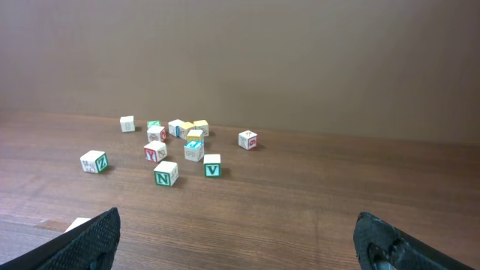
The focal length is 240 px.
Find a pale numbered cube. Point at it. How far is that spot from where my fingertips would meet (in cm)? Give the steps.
Where the fingertips would meet: pixel (237, 223), depth ≈ 9.5 cm
Pale numbered cube: pixel (155, 148), depth ≈ 47.5 cm
Ahead = object depth − fingertip depth = 47.5 − 9.5 = 38.0 cm
Right of the fingertips ≈ -16.0 cm
Down from the fingertips ≈ -0.7 cm
Total distance = √(ahead² + right² + down²) = √(38.0² + (-16.0)² + (-0.7)²) = 41.2 cm
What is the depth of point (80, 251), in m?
0.07
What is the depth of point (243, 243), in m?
0.31
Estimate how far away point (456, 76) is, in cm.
51.9
